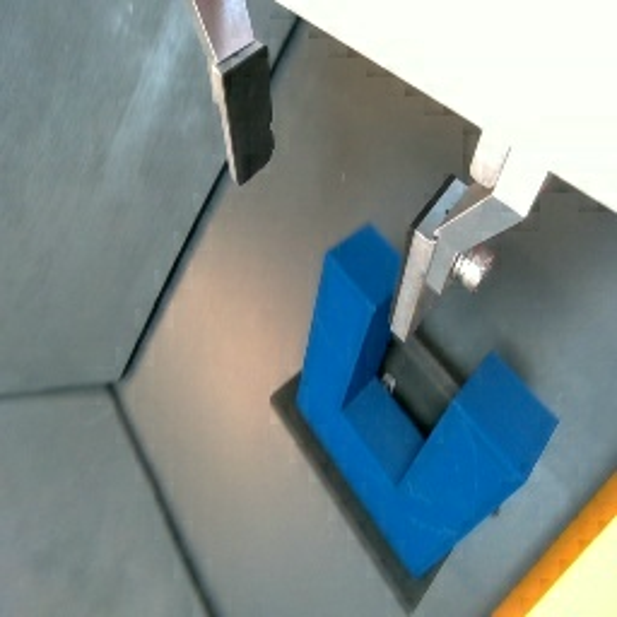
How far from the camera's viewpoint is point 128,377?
36.8cm

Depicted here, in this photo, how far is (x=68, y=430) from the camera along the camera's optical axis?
0.35 metres

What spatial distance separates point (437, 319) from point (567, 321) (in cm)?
6.7

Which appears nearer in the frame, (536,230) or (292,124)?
(536,230)

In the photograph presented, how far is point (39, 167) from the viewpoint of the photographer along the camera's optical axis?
30.3 centimetres

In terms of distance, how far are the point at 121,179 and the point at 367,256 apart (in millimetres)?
237

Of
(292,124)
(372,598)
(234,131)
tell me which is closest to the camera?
(234,131)

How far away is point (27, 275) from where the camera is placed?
0.33 metres

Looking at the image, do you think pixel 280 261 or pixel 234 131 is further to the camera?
pixel 280 261

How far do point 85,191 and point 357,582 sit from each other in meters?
0.31

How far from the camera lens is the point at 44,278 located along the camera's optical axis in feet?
1.08

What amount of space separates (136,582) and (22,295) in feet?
0.69

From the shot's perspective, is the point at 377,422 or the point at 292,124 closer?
the point at 377,422

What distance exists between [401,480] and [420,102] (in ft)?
0.59

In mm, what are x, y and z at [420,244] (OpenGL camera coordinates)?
(34, 14, -109)

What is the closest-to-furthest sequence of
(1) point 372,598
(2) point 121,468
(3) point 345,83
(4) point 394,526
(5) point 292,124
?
(4) point 394,526 → (1) point 372,598 → (3) point 345,83 → (5) point 292,124 → (2) point 121,468

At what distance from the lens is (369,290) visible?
159 millimetres

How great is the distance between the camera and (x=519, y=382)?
0.482 feet

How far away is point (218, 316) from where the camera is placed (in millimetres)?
317

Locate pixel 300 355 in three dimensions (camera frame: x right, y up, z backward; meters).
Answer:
(-0.001, -0.026, -0.277)

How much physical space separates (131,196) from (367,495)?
0.843 feet

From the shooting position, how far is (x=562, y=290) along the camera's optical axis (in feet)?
0.66

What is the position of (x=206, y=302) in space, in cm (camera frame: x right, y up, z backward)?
(-8.3, 0.4, -32.5)
